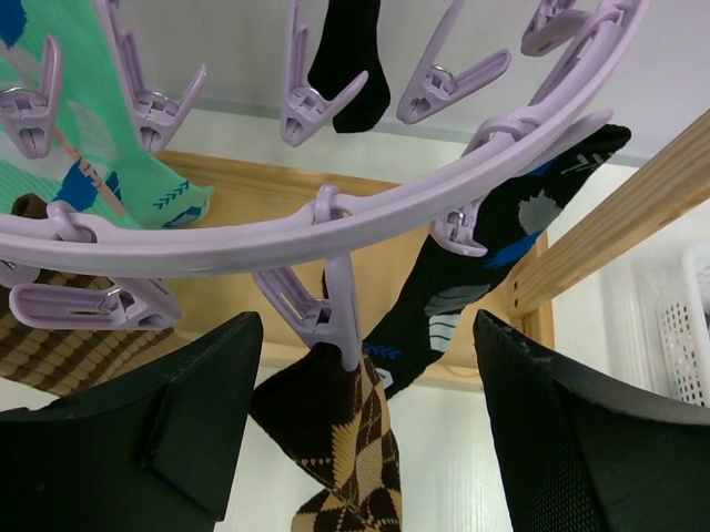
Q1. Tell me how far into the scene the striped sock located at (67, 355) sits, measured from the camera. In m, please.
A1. 0.219

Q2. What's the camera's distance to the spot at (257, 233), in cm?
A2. 10.7

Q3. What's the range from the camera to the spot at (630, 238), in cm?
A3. 33.7

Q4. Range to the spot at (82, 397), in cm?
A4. 8.0

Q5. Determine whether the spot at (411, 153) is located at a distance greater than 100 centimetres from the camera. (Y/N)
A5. N

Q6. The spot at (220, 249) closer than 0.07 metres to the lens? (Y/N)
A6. N

